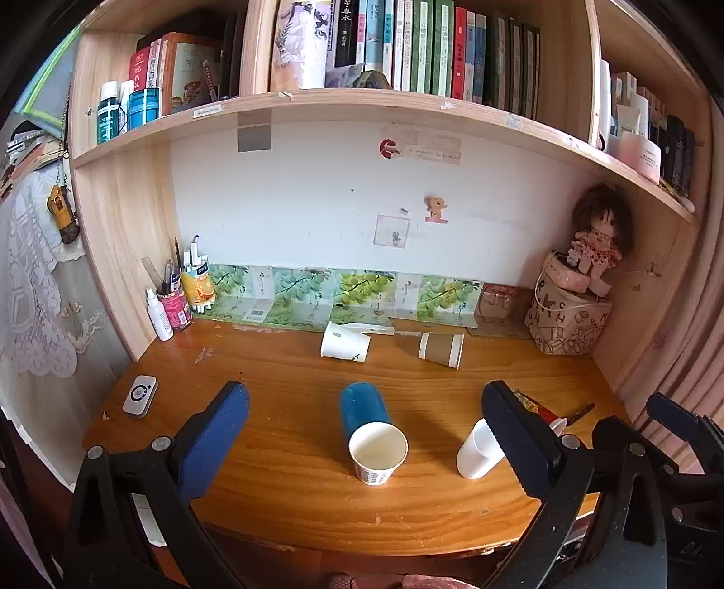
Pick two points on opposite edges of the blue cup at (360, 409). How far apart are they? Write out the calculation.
True span ≈ 6.7 cm
Edge pixels: (341, 416), (383, 401)
Span in pixels = √((383 − 341)² + (416 − 401)²) = 45 px
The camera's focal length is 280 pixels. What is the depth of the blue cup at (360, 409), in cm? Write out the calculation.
Distance = focal length × true span / span in pixels = 280 × 6.7 / 45 = 41.7 cm
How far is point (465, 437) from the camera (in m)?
0.401
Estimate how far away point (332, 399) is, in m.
0.461
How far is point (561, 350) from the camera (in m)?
0.559
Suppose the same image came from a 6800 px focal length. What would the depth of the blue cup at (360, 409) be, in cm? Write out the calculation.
Distance = focal length × true span / span in pixels = 6800 × 6.7 / 45 = 1012.4 cm
